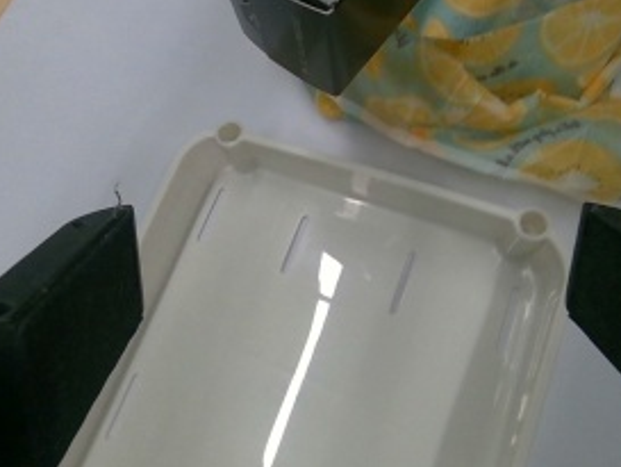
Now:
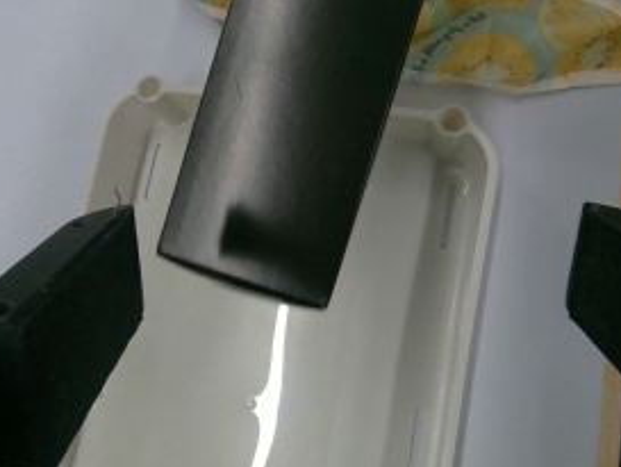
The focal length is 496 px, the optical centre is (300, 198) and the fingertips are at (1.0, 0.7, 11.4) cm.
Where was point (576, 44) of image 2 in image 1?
out of view
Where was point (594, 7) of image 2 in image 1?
out of view
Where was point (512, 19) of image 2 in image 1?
[609, 132]
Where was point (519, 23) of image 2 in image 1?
[616, 138]
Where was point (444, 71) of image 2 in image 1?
[529, 171]
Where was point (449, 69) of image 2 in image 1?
[534, 170]
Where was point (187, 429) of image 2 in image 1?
out of view
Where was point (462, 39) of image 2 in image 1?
[553, 143]
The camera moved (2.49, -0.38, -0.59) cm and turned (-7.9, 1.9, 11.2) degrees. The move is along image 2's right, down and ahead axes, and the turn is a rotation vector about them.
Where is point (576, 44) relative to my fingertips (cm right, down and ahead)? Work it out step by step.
Same point in image 1: out of view, so can't triangulate
Depth by eye ≈ 22.0 cm
Right of the camera ≈ 12.4 cm
Down from the camera ≈ -6.9 cm
Offset = (right, down, depth) − fingertips = (12.4, -6.9, 22.0) − (1.0, 0.7, 11.4) = (11.4, -7.6, 10.6) cm
Between the fingers? no
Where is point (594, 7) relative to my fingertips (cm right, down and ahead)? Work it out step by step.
Same point in image 1: out of view, so can't triangulate
Depth by eye ≈ 21.2 cm
Right of the camera = (x − centre x) × depth / focal length = (594 − 300) × 21.2 / 496 = 12.6 cm
Down from the camera = (y − centre y) × depth / focal length = (7 − 198) × 21.2 / 496 = -8.2 cm
Offset = (right, down, depth) − fingertips = (12.6, -8.2, 21.2) − (1.0, 0.7, 11.4) = (11.6, -8.9, 9.8) cm
Between the fingers? no
